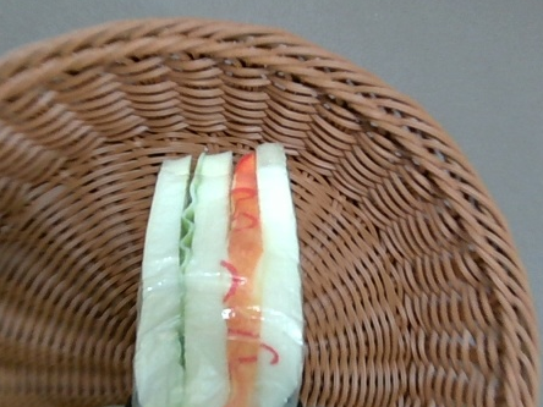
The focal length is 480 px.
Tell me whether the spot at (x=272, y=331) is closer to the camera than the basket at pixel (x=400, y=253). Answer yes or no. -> yes
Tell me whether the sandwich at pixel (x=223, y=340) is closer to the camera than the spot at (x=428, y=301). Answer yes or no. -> yes
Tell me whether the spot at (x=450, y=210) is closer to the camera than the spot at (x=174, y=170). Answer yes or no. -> no
